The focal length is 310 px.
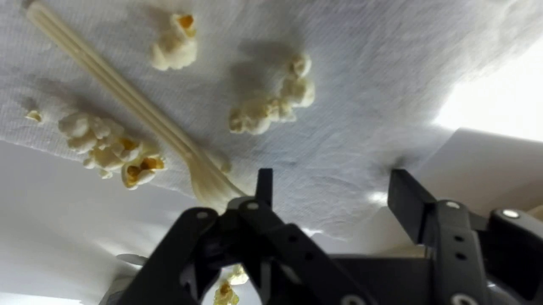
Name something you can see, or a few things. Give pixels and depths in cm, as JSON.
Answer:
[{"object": "fork", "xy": [140, 106], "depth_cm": 15.0}, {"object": "napkin", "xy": [348, 144], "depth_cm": 15.5}]

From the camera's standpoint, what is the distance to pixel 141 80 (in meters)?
0.142

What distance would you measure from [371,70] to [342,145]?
1.61 inches

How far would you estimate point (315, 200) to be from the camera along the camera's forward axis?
0.183m

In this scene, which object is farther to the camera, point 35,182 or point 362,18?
point 35,182

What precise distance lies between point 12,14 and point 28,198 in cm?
13.0

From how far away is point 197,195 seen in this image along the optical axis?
17.8 centimetres

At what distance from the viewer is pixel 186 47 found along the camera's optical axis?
0.120 m

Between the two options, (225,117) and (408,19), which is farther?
(225,117)

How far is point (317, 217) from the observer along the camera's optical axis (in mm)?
192

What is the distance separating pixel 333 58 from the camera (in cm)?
12.8

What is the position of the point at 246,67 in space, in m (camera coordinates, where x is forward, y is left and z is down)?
(0.134, 0.012, -0.037)

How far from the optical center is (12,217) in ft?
0.729

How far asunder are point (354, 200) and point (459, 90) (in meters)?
0.079

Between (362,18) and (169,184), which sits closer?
(362,18)

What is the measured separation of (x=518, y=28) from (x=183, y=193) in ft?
0.583

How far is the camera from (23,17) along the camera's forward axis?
12.7 cm

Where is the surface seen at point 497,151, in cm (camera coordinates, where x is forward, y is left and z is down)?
(15.0, -10.8, -0.1)
